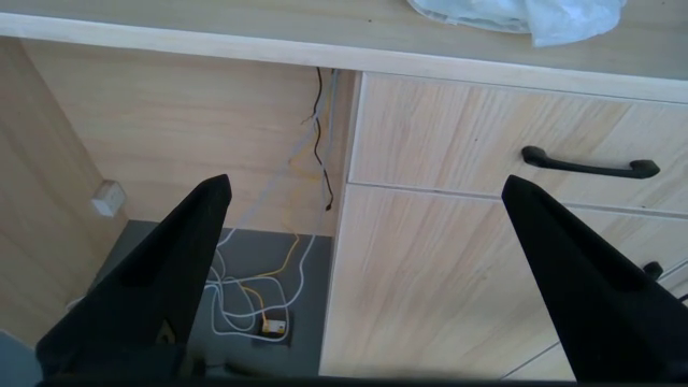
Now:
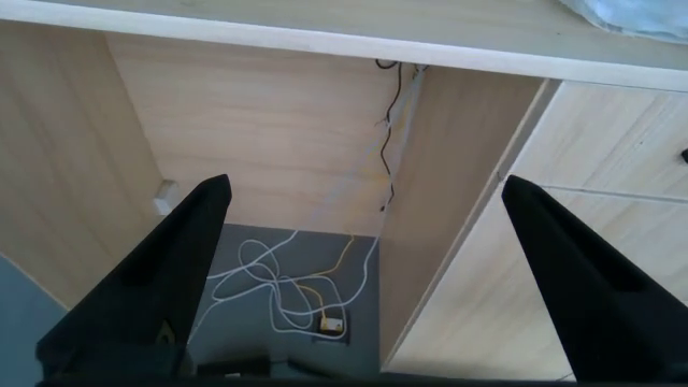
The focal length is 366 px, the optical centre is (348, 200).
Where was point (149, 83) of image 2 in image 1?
[70, 81]
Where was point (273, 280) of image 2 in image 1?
[217, 281]
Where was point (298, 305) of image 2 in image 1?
[241, 307]
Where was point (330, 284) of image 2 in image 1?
[276, 284]
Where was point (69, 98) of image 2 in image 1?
out of view
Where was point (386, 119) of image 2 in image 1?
[313, 117]
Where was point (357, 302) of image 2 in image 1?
[298, 303]
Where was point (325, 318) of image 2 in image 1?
[266, 320]
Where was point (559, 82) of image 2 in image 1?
[361, 73]
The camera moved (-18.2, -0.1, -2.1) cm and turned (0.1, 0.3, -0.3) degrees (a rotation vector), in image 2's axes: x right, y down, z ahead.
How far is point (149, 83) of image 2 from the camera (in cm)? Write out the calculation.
Match in image 1: (70, 81)
Lens distortion: small
Without the rotation = (70, 81) rotated by (-0.1, -0.3, 0.3) degrees = (68, 80)
Disparity in x = 68 - 149 = -81 px
Pixels from centre = 68 - 348 = -280 px
Depth = (focal length × move right - pixels from centre × move ahead) / disparity = (366 × (-18.2) - (-280) × (-2.1)) / (-81) = (-6661.2 - 588) / (-81) = -7249.2 / (-81) = 89.5 cm
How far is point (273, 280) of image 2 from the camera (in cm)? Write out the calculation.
Match in image 1: (217, 281)
Lens distortion: small
Without the rotation = (217, 281) rotated by (-0.1, -0.3, 0.3) degrees = (214, 281)
Disparity in x = 214 - 273 = -59 px
Pixels from centre = 214 - 348 = -134 px
Depth = (focal length × move right - pixels from centre × move ahead) / disparity = (366 × (-18.2) - (-134) × (-2.1)) / (-59) = (-6661.2 - 281.4) / (-59) = -6942.6 / (-59) = 117.7 cm
